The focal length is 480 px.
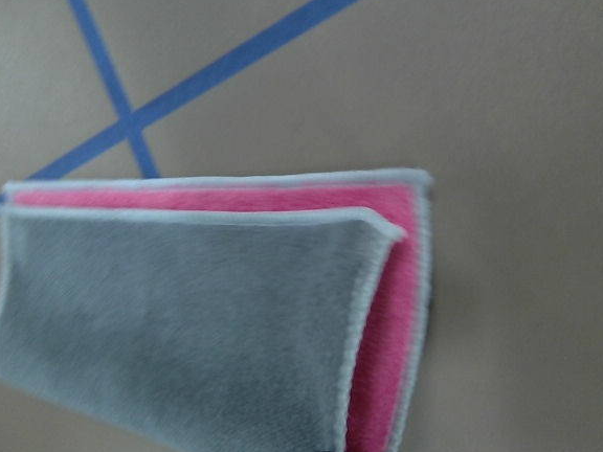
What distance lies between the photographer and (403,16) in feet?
0.598

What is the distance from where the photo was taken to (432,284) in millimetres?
195

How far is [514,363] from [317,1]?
16.3cm

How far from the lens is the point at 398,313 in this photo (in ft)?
0.610

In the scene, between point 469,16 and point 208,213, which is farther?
point 208,213

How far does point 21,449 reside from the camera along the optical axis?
0.314 meters

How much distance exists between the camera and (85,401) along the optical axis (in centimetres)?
25.8

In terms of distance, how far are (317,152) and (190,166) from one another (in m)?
0.065

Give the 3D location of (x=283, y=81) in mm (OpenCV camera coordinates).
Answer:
(-8, -62, 204)

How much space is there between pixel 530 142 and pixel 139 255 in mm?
179

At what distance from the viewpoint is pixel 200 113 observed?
222mm

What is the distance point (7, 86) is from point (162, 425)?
0.204 m

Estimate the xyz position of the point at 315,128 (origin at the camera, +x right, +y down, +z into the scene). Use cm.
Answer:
(0.6, -4.1, 20.2)

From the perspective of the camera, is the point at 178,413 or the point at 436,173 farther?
the point at 178,413

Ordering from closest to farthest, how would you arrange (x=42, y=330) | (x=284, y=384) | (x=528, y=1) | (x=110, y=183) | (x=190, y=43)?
1. (x=528, y=1)
2. (x=284, y=384)
3. (x=190, y=43)
4. (x=110, y=183)
5. (x=42, y=330)

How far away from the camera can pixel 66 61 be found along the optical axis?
249mm

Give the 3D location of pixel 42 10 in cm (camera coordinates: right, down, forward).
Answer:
(-13.6, -11.3, 25.0)

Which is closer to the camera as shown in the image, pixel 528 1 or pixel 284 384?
pixel 528 1

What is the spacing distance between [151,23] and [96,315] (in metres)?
0.148

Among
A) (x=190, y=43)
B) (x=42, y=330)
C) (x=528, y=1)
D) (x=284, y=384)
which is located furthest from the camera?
(x=42, y=330)

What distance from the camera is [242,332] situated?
0.211 metres

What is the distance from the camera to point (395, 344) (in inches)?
7.27

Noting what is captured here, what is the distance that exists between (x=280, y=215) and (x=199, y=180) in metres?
0.047
